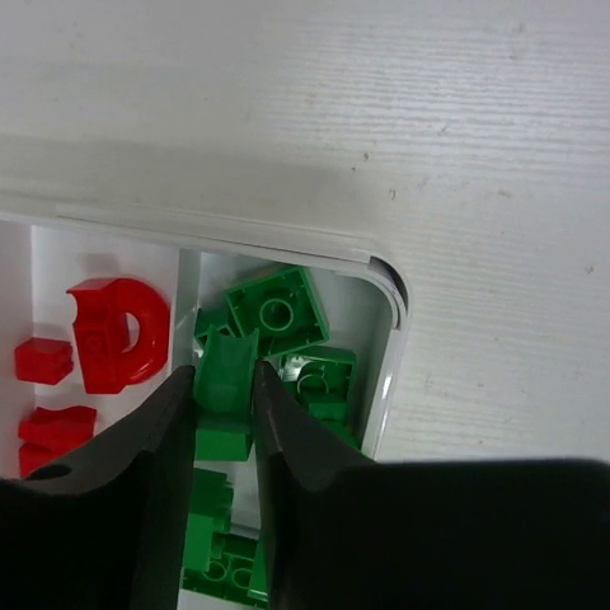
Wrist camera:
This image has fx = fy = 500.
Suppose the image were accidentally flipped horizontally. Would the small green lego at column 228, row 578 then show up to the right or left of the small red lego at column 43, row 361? Left.
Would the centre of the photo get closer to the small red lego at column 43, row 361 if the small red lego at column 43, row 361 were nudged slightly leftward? No.
